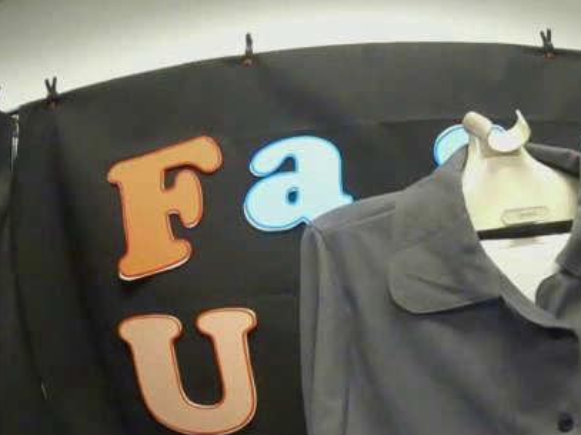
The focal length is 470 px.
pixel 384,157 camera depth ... 114.2 cm
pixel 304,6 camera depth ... 141.3 cm
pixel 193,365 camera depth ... 105.2 cm
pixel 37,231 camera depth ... 117.8 cm
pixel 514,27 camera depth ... 133.8 cm
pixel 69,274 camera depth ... 117.0 cm
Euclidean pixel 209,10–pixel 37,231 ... 94.3 cm
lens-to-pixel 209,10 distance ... 144.1 cm
